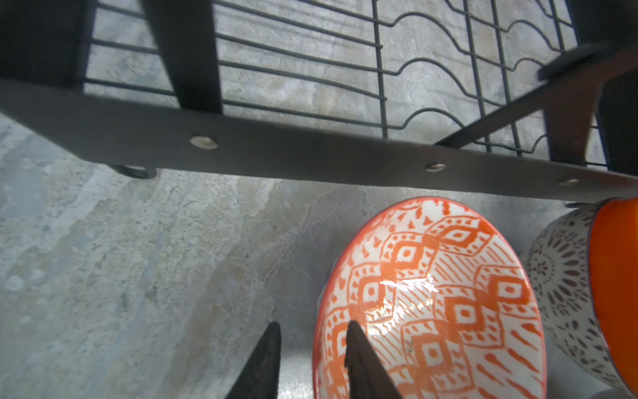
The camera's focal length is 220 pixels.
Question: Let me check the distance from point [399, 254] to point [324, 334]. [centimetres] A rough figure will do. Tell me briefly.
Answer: From point [399, 254] to point [324, 334] it is 6 cm.

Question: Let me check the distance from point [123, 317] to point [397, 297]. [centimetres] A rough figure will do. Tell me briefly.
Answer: From point [123, 317] to point [397, 297] it is 14 cm.

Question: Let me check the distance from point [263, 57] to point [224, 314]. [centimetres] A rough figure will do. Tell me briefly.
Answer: From point [263, 57] to point [224, 314] it is 14 cm.

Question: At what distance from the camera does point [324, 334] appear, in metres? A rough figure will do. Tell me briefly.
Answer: The z-distance from the camera to point [324, 334] is 0.09 m.

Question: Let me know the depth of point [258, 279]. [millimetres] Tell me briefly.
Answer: The estimated depth of point [258, 279] from the camera is 126 mm.

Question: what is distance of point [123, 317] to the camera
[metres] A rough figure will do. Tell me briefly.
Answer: Along the camera's viewing axis, point [123, 317] is 0.11 m out.

